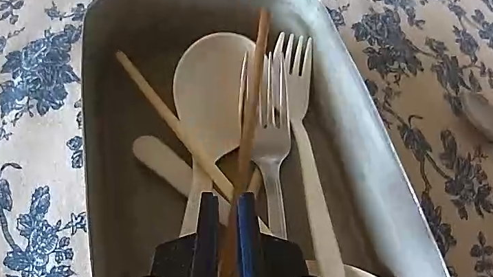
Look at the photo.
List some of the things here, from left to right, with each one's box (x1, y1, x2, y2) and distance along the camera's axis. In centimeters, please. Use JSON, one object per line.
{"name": "white plastic spoon", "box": [173, 32, 254, 234], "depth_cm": 21.0}
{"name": "silver fork", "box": [252, 51, 292, 239], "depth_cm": 20.9}

